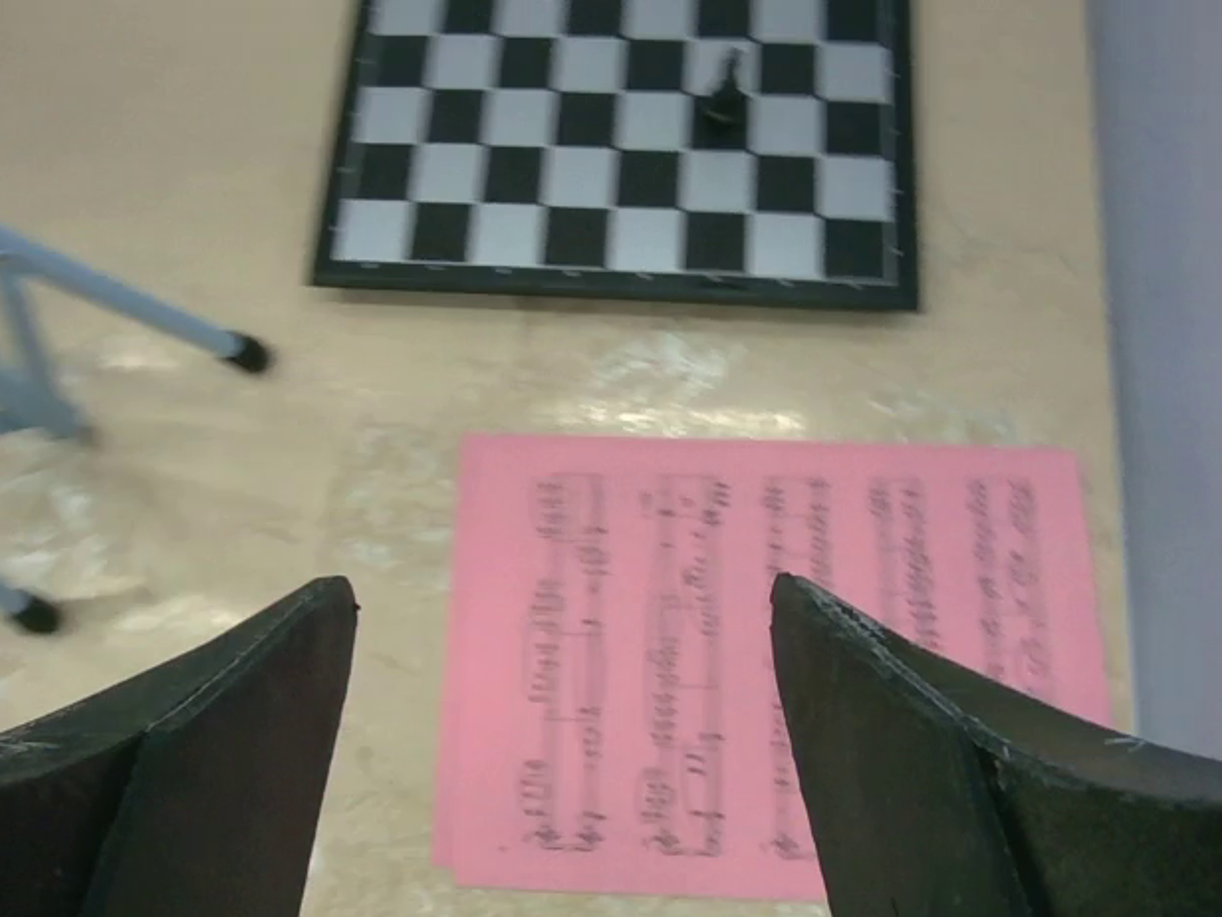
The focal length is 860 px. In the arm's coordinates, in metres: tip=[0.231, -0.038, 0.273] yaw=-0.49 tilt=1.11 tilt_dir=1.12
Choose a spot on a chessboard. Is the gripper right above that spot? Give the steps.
Chessboard: pixel (548, 173)
Spot straight below the gripper: (600, 709)
Error right in the picture ≈ -0.024 m
Error up in the picture ≈ 0.275 m
Picture right, in the arm's axes = (cos(yaw), sin(yaw)) = (cos(-0.49), sin(-0.49)) = (0.882, -0.471)
Picture up, in the arm's axes = (-sin(yaw), cos(yaw)) = (0.471, 0.882)
Move = error right × picture right + error up × picture up = -0.024 × (0.882, -0.471) + 0.275 × (0.471, 0.882) = (0.108, 0.254) m
Goal = tip + move = (0.231, -0.038) + (0.108, 0.254) = (0.339, 0.216) m
Distance to move = √(0.108² + 0.254²) = 0.276 m
Lined up (within 0.02 m)? 0.276 ≥ 0.02, so no
